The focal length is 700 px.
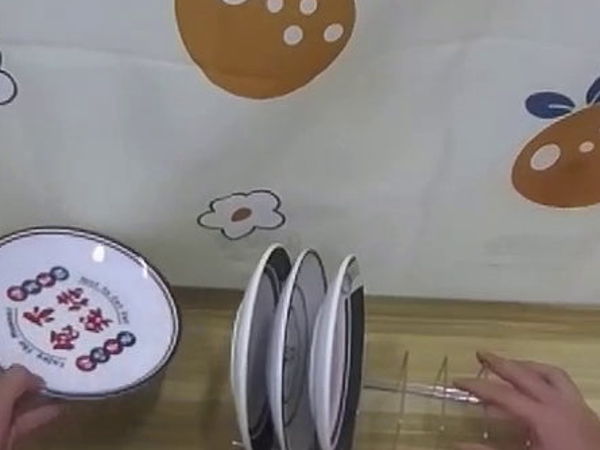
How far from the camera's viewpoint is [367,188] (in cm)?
69.0

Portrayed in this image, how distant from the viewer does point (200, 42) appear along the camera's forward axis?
0.53m

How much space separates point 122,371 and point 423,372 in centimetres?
32.7

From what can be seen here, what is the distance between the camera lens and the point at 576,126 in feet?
2.04

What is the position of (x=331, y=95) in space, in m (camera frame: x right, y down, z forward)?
(0.024, -0.102, 0.578)

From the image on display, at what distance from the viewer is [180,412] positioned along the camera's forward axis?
710mm

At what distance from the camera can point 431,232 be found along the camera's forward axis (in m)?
0.74

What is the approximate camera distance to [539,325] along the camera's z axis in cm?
81.5

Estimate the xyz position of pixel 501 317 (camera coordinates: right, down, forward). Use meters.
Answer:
(0.235, 0.109, 0.825)

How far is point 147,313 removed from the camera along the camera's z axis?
2.189 ft

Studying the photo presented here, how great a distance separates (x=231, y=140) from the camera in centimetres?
61.5

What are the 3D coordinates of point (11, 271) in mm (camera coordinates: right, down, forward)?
(-269, 43, 643)

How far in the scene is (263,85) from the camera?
1.813 feet

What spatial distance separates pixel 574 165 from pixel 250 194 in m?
0.30
